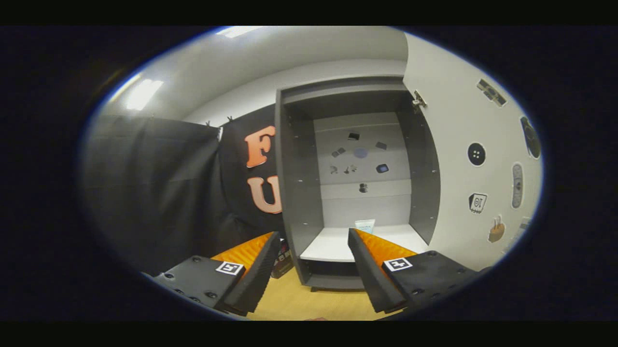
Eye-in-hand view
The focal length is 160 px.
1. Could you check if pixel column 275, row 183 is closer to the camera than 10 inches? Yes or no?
no
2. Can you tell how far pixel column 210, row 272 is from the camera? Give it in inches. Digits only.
2.3
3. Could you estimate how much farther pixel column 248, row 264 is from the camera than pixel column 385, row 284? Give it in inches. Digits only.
0.9
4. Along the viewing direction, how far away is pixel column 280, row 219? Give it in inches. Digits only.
37.4
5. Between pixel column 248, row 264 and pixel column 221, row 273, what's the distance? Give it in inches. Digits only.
0.9
